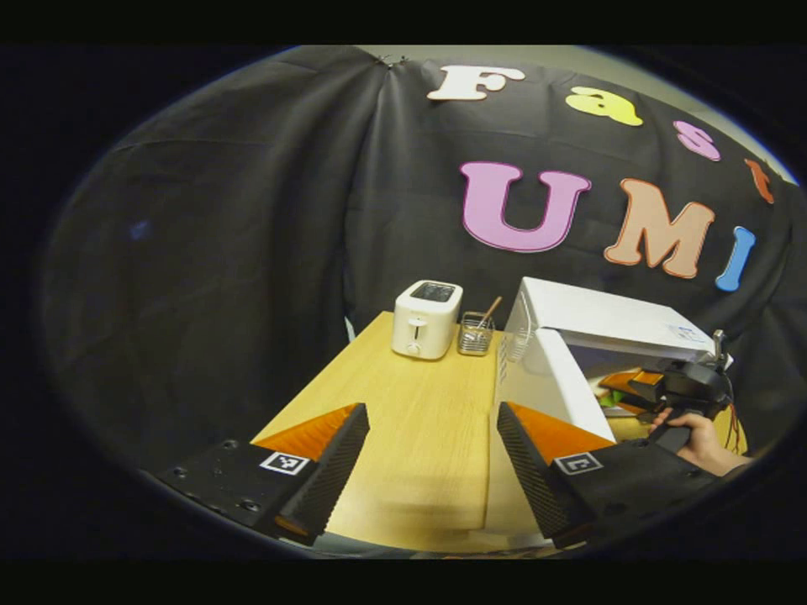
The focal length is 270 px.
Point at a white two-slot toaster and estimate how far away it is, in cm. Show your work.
Position in the image: (425, 319)
Edge pixels: (393, 312), (454, 325)
Size in pixels = √((454 − 393)² + (325 − 312)²) = 62 px
Actual size ≈ 12.9 cm
Depth = focal length × actual size ÷ size in pixels = 270 × 12.9 ÷ 62 = 56.2 cm
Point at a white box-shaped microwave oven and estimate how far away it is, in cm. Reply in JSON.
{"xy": [603, 336], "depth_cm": 31.4}
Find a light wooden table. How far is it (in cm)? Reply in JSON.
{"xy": [420, 420], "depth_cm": 40.8}
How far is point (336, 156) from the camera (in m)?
0.540
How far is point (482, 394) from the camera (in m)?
0.496
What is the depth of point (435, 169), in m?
0.609
